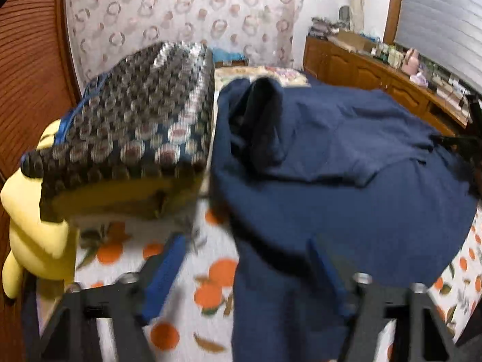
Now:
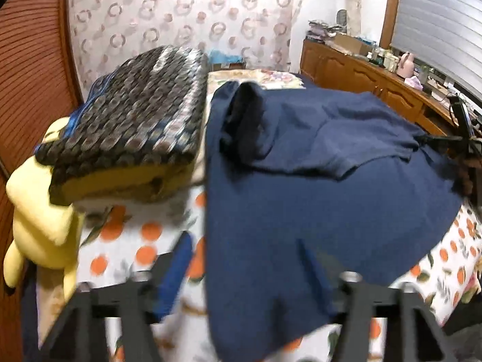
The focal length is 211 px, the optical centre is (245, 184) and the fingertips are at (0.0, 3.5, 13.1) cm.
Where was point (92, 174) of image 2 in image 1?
[85, 187]
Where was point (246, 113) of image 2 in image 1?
[263, 112]
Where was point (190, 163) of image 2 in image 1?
[198, 174]
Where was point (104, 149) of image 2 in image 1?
[96, 160]
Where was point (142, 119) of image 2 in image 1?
[140, 123]
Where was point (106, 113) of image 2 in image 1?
[100, 116]
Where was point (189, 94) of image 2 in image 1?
[196, 92]
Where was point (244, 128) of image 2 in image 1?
[261, 129]
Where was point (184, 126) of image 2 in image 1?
[191, 131]
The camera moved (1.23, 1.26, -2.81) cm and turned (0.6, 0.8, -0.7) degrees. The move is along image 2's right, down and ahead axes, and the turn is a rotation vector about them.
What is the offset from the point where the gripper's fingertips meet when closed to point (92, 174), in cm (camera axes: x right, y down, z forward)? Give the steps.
Match in image 1: (85, 187)
Lens distortion: too large to triangulate
Depth ≈ 16.1 cm
Right of the camera ≈ -14.5 cm
Down from the camera ≈ -0.9 cm
Offset = (right, down, depth) - fingertips = (-14.5, -0.9, 16.1) - (0.0, 3.5, 13.1) = (-14.5, -4.4, 3.0) cm
Between the fingers? no
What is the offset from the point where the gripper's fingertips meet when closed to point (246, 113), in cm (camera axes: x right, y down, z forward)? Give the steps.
Match in image 1: (263, 112)
Lens distortion: small
With the camera's turn undone = (263, 112) rotated by (-0.6, -0.8, 0.7) degrees = (261, 115)
Shift in x = 261 - 246 = 15 px
Pixels from centre = 261 - 245 = 16 px
Depth = (focal length * move right - pixels from centre * move ahead) / shift = (211 * 1.23 - 16 * (-2.81)) / 15 = (259.53 - (-44.96)) / 15 = 304.49 / 15 = 20.3 cm
Right of the camera ≈ 0.1 cm
Down from the camera ≈ -7.0 cm
Offset = (right, down, depth) - fingertips = (0.1, -7.0, 20.3) - (0.0, 3.5, 13.1) = (0.1, -10.5, 7.2) cm
Between the fingers? no
